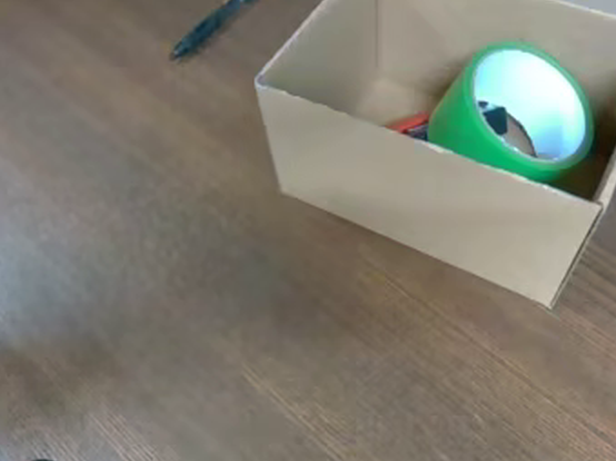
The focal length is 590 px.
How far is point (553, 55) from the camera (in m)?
0.368
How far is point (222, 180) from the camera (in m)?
0.412
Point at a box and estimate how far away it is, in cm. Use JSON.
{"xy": [422, 4], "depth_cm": 39.8}
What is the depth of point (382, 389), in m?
0.332
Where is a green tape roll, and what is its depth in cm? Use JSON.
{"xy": [515, 78], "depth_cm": 36.5}
